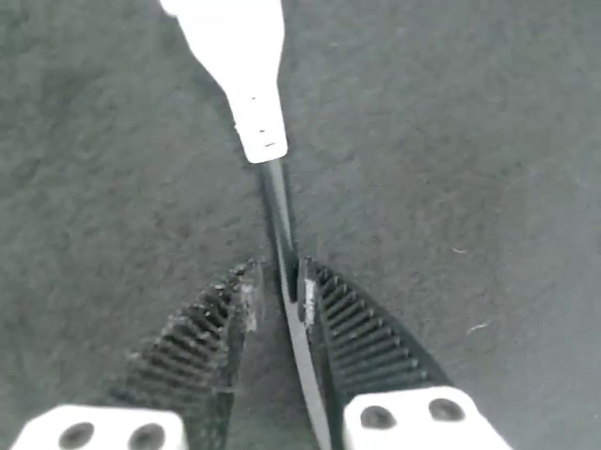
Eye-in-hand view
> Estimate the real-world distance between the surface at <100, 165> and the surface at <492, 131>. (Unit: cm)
About 10.2 cm
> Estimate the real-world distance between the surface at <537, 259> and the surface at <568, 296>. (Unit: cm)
About 2.3 cm
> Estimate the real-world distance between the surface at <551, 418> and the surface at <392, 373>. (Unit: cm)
About 12.7 cm
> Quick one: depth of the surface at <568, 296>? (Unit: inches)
About 5.8 in
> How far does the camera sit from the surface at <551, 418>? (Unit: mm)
About 169 mm
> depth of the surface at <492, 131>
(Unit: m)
About 0.118 m
